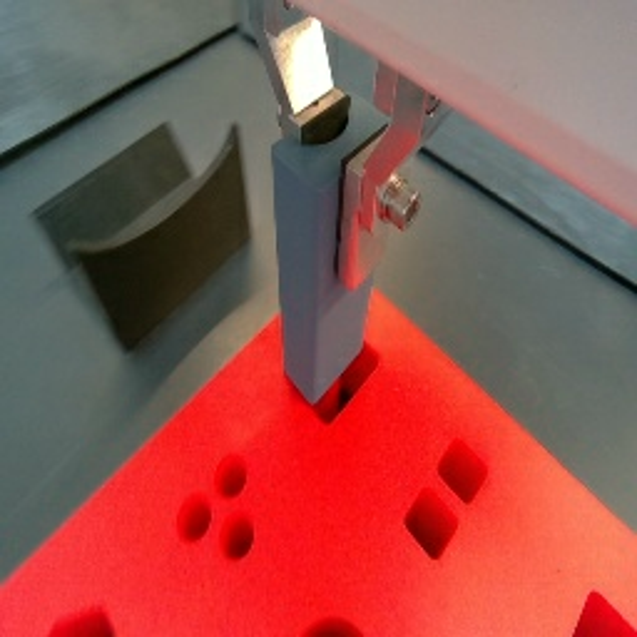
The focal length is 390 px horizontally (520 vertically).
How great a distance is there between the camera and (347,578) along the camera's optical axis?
158 mm

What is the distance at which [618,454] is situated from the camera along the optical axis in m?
0.232

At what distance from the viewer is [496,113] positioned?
6.8 centimetres

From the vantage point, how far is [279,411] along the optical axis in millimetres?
192

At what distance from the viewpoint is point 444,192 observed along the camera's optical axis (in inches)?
13.44

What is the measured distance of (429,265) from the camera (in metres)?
0.303

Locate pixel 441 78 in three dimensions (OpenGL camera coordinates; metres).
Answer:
(0.025, 0.034, -0.073)

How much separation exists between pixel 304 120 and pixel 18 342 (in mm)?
259

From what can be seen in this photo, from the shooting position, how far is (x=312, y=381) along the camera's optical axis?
186 millimetres

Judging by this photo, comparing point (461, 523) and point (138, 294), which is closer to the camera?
point (461, 523)

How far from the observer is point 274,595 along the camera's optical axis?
15.5 cm

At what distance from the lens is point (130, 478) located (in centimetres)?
17.7

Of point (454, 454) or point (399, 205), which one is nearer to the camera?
point (399, 205)

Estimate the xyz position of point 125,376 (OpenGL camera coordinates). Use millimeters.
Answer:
(-124, -28, -260)

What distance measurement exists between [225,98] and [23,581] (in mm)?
367

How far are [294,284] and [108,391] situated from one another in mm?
163

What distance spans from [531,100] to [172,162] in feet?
1.062

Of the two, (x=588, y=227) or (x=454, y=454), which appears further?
(x=588, y=227)

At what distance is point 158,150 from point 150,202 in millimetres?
35

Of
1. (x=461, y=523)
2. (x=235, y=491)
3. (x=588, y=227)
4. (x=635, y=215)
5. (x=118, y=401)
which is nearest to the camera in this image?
(x=635, y=215)

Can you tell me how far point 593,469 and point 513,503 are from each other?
9.7 centimetres

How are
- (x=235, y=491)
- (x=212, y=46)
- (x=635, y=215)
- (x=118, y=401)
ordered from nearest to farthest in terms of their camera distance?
1. (x=635, y=215)
2. (x=235, y=491)
3. (x=118, y=401)
4. (x=212, y=46)

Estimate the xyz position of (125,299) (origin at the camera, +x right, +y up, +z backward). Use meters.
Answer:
(-0.119, 0.010, -0.250)
